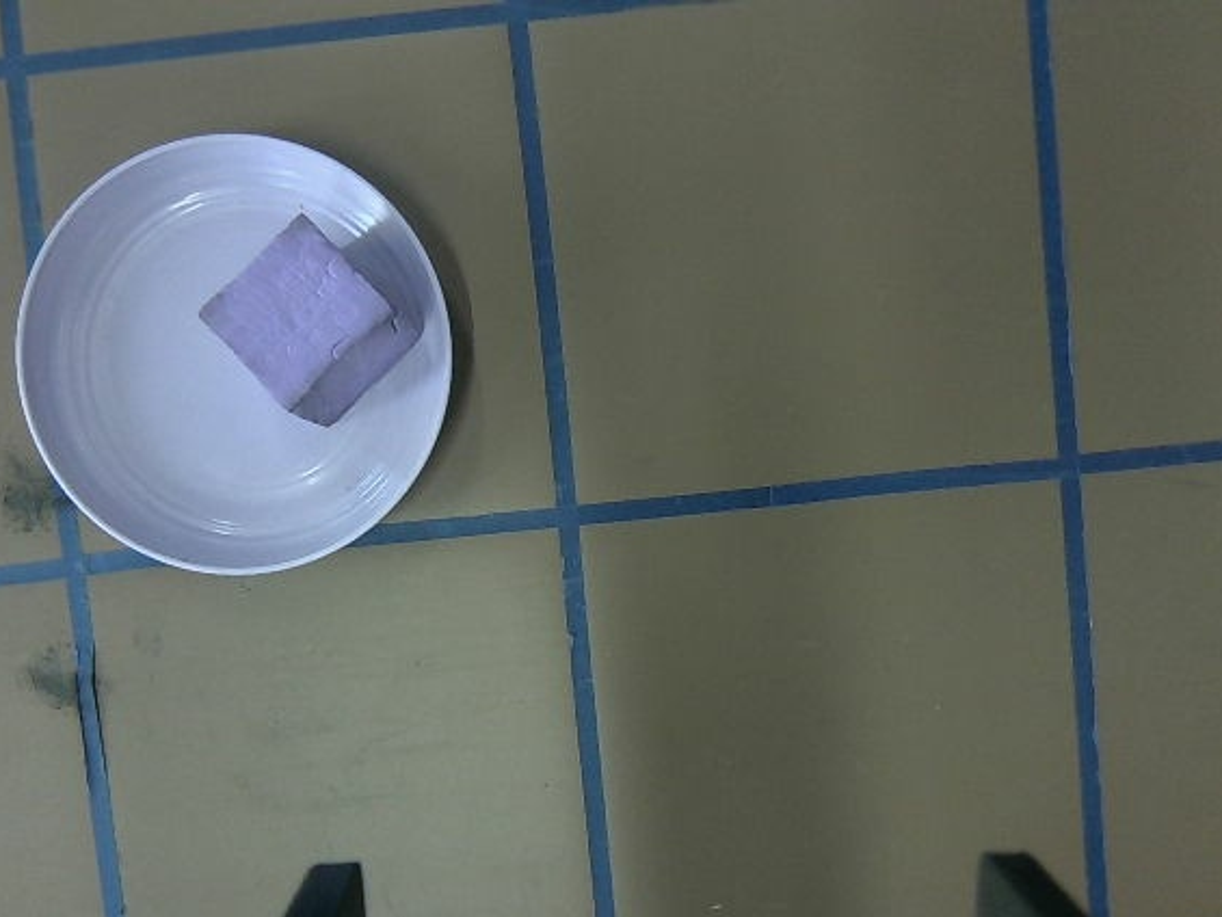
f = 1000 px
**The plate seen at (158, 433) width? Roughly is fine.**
20 centimetres.

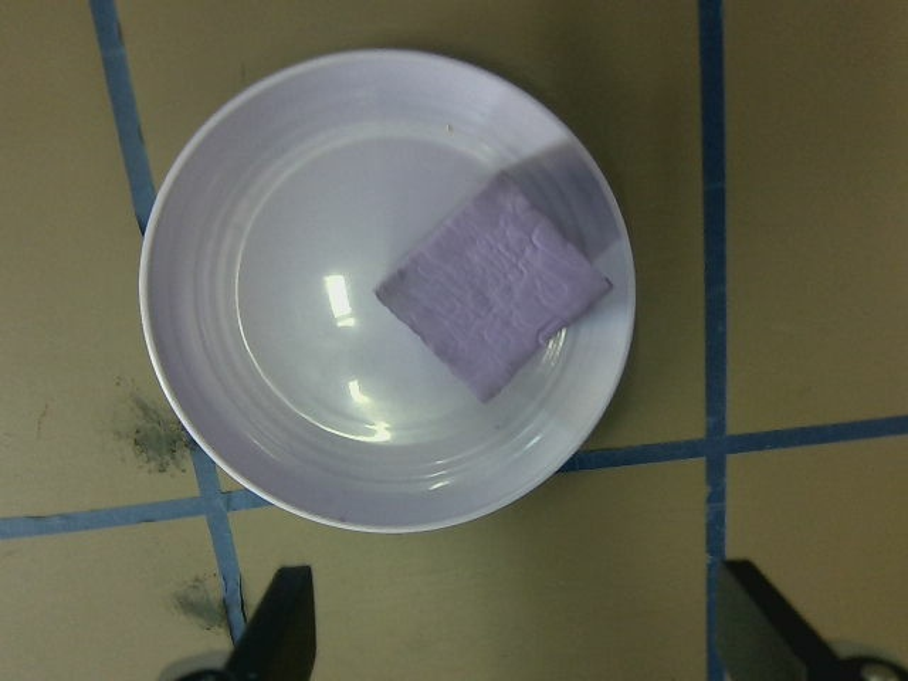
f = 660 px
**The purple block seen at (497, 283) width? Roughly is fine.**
6 centimetres.

